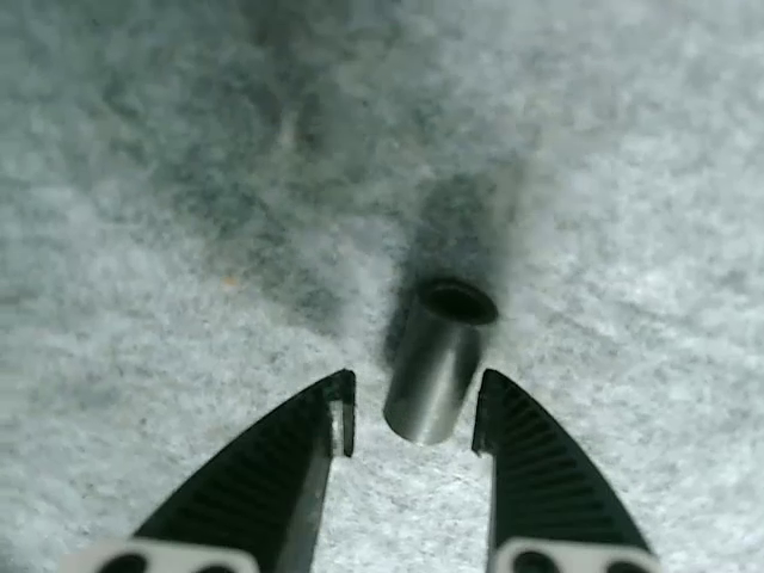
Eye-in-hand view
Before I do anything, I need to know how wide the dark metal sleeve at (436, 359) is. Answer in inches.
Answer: Looks like 0.6 in.
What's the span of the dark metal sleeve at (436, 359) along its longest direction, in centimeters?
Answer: Maybe 3.6 cm.
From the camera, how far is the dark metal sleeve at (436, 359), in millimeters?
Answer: Looks like 105 mm.
